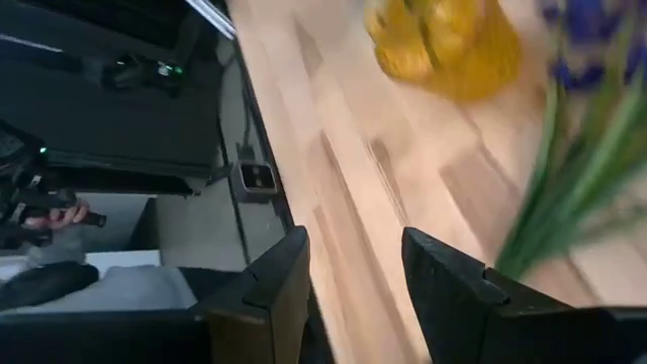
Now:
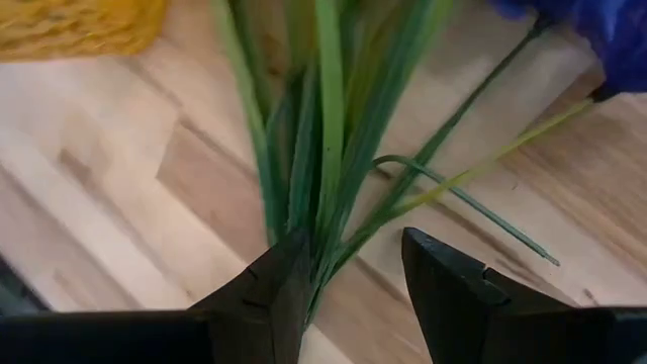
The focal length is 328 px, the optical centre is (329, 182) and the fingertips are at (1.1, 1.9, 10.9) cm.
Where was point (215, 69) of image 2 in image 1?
[517, 122]
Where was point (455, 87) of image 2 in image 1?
out of view
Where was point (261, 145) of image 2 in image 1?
[538, 173]
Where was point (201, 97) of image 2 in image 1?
[499, 134]
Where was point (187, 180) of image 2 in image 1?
[460, 178]
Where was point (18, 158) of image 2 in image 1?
[340, 133]
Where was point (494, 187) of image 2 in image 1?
out of view
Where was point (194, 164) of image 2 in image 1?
[472, 170]
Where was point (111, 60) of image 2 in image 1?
[443, 97]
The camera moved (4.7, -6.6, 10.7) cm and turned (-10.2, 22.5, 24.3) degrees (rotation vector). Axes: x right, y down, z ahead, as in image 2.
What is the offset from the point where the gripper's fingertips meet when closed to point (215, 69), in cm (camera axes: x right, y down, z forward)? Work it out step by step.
Same point in image 1: (517, 122)
Lens distortion: small
With the camera's turn undone = (517, 122) rotated by (10.2, -22.5, -24.3) degrees = (331, 27)
Parallax in x = 331 - 215 = 116 px
Pixels from centre = 331 - 329 = 2 px
Depth = (focal length · move right - pixels from centre · move ahead) / parallax = (328 · 4.7 - 2 · 10.7) / 116 = (1541.6 - 21.4) / 116 = 1520.2 / 116 = 13.1 cm
Right of the camera = (x - centre x) · depth / focal length = (215 - 329) · 13.1 / 328 = -4.6 cm
Down from the camera = (y - centre y) · depth / focal length = (69 - 182) · 13.1 / 328 = -4.5 cm
From the fingertips = (right, down, depth) - fingertips = (-4.6, -4.5, 13.1) - (1.1, 1.9, 10.9) = (-5.7, -6.4, 2.2) cm
If I closed now, would that point be between the fingertips? no
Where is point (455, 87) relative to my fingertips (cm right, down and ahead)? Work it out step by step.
Same point in image 1: out of view, so can't triangulate
Estimated depth ≈ 9.1 cm
Right of the camera = (x - centre x) · depth / focal length = (455 - 329) · 9.1 / 328 = 3.5 cm
Down from the camera = (y - centre y) · depth / focal length = (87 - 182) · 9.1 / 328 = -2.6 cm
From the fingertips = (right, down, depth) - fingertips = (3.5, -2.6, 9.1) - (1.1, 1.9, 10.9) = (2.4, -4.5, -1.8) cm
If I closed now, would that point be between the fingertips? no
